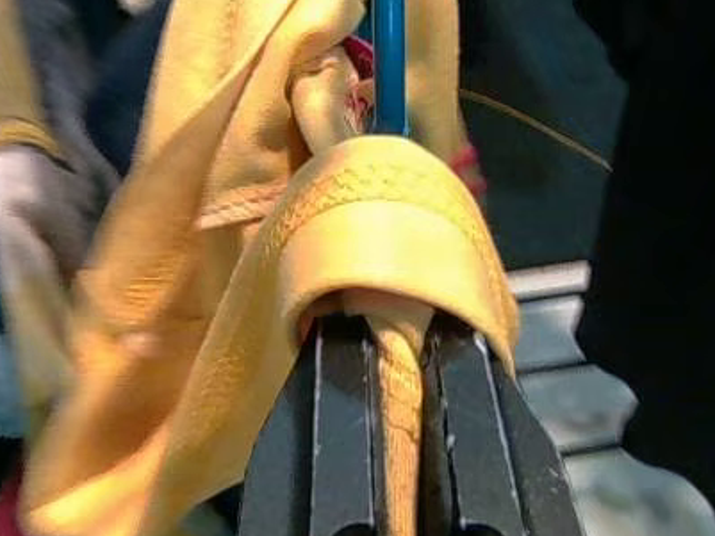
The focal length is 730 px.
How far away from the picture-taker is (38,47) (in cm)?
24.7

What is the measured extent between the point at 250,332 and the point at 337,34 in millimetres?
72

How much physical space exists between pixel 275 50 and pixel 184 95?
0.074 feet

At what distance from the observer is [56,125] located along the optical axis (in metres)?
0.250

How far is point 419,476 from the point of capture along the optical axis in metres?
0.077

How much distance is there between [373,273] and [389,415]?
1.6 cm

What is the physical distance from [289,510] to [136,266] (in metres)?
0.101

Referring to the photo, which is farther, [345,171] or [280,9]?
[280,9]

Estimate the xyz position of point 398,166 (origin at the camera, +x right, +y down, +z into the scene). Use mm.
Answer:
(5, -13, 95)

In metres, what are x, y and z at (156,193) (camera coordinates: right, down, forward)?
(-0.043, -0.016, 0.154)

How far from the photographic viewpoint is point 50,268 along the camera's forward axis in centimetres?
23.8

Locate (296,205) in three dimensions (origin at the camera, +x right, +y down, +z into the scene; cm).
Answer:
(-0.8, -0.8, 9.7)

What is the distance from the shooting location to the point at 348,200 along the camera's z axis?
0.091 meters

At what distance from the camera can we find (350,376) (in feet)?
0.262

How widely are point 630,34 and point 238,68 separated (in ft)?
1.992

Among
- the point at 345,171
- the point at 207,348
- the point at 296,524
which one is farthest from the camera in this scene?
the point at 207,348

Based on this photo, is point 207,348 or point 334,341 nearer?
point 334,341

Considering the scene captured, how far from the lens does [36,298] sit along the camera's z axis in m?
0.235

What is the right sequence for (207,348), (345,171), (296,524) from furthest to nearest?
(207,348)
(345,171)
(296,524)

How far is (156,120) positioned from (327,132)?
40 millimetres

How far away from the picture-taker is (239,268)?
4.80 inches

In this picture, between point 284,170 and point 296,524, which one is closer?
point 296,524

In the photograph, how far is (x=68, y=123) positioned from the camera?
254 mm
